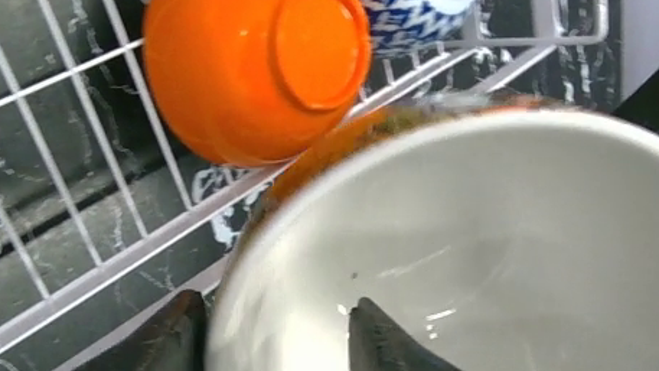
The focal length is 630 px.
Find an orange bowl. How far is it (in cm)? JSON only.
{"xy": [255, 19], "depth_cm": 25.7}
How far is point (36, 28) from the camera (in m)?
0.29
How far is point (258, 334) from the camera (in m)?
0.15
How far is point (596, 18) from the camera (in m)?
0.61
